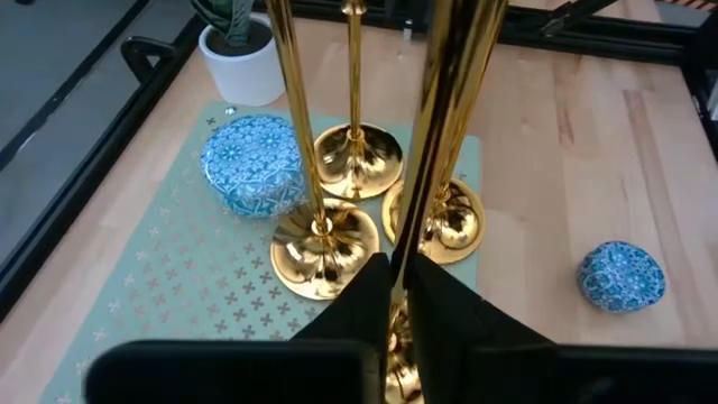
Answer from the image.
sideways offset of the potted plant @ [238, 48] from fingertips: left by 16 centimetres
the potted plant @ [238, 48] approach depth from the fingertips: 38 centimetres
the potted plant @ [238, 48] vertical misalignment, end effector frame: up by 8 centimetres
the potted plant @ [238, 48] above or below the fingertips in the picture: above
